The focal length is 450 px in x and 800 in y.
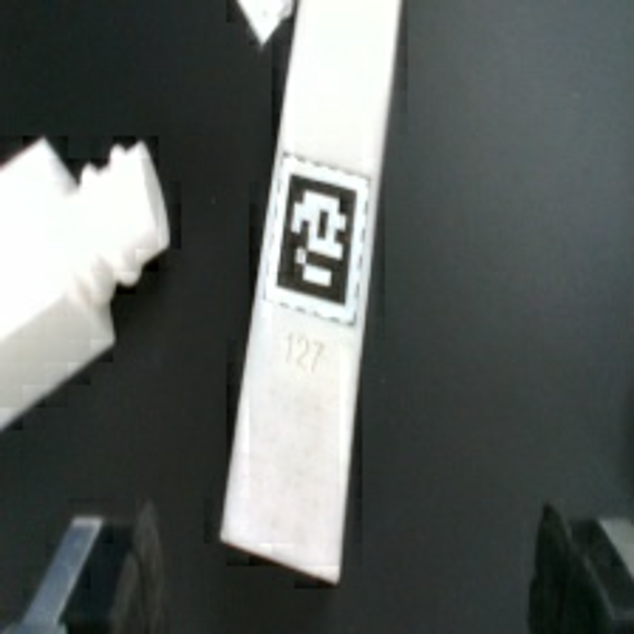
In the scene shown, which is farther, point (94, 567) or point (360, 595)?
point (360, 595)

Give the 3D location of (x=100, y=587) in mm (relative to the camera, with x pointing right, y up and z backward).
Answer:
(-34, -24, -68)

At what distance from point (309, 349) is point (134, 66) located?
0.10 m

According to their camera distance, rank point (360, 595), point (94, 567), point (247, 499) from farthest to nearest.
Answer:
point (360, 595) > point (247, 499) > point (94, 567)

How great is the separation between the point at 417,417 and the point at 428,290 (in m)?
0.03

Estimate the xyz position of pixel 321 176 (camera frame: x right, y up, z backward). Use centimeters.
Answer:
(0.0, 2.2, -12.9)

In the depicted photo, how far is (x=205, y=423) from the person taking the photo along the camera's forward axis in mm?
150

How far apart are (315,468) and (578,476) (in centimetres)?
8.5

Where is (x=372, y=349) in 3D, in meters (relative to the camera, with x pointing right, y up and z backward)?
(0.017, -0.007, -0.150)

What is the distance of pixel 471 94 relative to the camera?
161 millimetres

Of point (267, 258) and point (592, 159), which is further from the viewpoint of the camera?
point (592, 159)

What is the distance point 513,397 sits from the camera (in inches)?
5.68

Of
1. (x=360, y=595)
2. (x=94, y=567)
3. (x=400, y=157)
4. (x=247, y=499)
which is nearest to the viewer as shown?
(x=94, y=567)

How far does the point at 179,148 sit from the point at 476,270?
0.11 metres

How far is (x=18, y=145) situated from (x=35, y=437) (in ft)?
0.21

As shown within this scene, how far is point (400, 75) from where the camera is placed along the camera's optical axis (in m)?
0.17

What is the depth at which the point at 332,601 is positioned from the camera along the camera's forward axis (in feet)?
0.45

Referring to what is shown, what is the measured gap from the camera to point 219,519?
0.14 metres

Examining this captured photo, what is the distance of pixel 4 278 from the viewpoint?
0.419 feet

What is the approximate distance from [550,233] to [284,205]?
0.299 feet

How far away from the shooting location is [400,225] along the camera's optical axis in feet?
0.51

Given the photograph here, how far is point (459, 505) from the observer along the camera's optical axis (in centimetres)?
14.0

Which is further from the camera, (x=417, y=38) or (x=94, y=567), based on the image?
(x=417, y=38)
